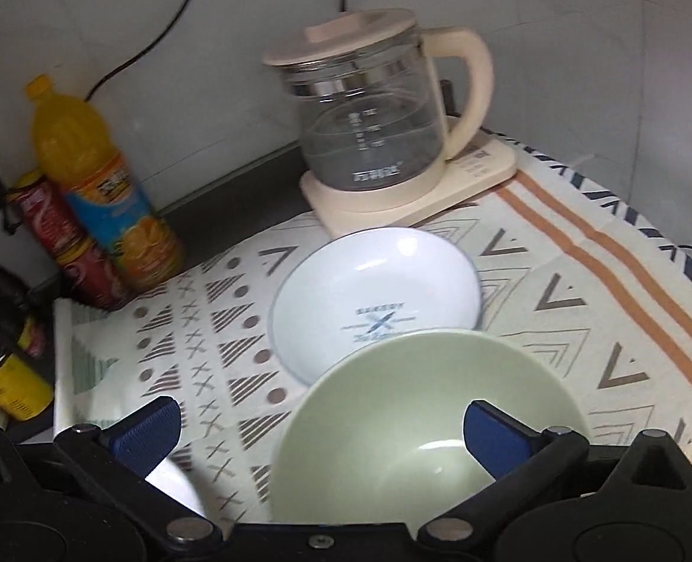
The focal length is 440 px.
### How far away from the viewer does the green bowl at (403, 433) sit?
Around 9.6in.

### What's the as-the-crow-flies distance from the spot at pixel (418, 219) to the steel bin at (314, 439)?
Steel bin not found.

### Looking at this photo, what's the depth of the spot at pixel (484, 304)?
Around 13.8in.

